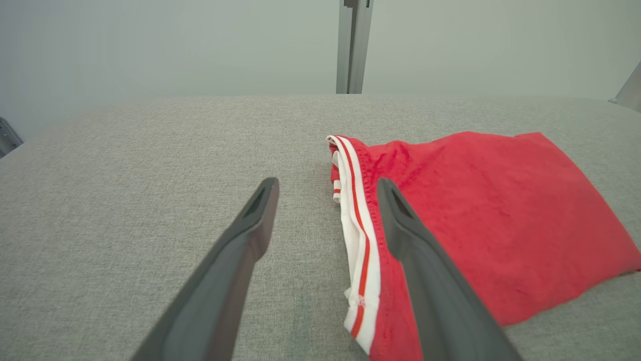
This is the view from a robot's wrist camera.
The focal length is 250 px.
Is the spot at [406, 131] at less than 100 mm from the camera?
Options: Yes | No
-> No
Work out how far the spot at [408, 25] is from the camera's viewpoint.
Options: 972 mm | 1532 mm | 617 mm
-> 617 mm
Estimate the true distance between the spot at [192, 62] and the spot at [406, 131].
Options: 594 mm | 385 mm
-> 594 mm
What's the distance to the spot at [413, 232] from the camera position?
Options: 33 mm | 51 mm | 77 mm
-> 77 mm
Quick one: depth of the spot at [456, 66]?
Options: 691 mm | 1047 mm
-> 691 mm
